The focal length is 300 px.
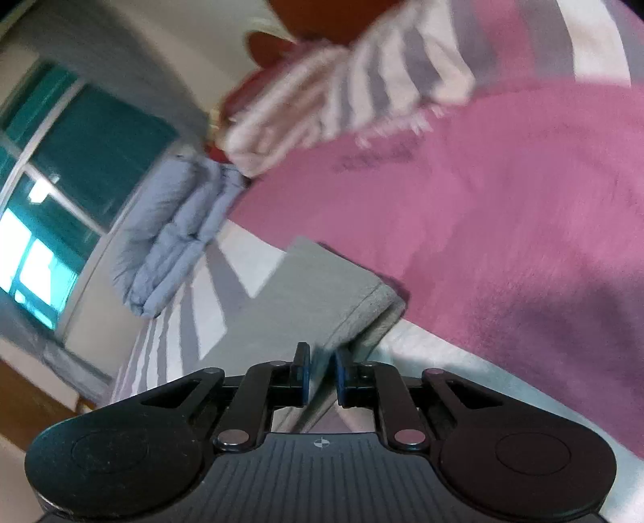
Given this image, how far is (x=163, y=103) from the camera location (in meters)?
1.290

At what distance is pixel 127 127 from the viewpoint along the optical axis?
134.2 cm

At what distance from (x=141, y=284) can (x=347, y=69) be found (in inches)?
31.72

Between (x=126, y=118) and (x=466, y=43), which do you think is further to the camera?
(x=126, y=118)

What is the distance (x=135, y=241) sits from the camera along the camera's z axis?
0.759 m

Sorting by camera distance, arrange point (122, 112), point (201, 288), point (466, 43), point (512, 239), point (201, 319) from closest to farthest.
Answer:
point (512, 239) → point (466, 43) → point (201, 319) → point (201, 288) → point (122, 112)

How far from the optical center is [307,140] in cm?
65.4

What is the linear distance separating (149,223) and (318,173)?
583 millimetres

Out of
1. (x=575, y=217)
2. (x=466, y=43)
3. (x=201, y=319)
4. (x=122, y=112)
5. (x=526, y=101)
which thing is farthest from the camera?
(x=122, y=112)

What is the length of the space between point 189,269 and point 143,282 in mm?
168

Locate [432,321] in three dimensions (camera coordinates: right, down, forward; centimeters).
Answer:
(6.0, 2.3, 15.5)

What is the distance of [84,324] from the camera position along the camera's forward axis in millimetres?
1400

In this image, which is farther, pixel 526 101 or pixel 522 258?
pixel 526 101

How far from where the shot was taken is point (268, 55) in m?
1.015

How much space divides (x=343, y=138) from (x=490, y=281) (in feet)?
1.420

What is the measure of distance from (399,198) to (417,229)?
5.4cm

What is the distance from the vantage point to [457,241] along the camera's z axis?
6.85 inches

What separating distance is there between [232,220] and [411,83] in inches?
21.28

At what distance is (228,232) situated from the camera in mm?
694

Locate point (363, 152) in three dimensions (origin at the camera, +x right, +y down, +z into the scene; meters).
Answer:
(0.054, -0.174, 0.381)

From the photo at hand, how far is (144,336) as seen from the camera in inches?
36.87

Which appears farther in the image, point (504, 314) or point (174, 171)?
point (174, 171)

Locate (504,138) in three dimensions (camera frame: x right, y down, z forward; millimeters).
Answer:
(148, -115, 191)
